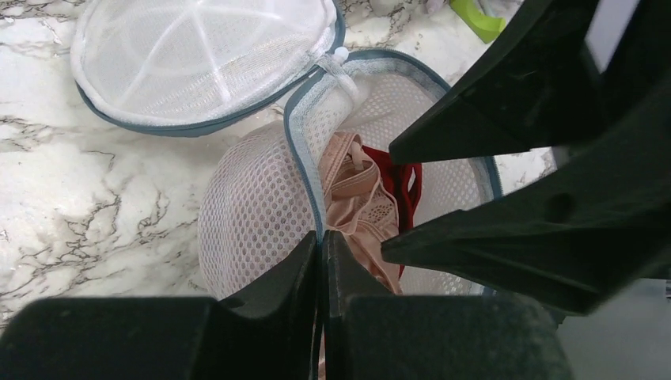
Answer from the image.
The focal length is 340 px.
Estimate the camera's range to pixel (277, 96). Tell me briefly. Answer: Roughly 0.180m.
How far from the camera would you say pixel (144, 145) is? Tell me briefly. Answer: That's 0.226m.
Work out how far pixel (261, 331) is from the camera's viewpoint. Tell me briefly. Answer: 0.046m.
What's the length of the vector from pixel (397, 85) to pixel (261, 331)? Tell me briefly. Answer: roughly 0.186m
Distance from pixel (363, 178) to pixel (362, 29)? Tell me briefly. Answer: About 0.196m, straight-line.
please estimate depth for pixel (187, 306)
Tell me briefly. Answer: I'd say 0.034m.
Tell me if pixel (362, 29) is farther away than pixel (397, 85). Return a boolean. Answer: True
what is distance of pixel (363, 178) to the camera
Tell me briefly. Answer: Around 0.218m.
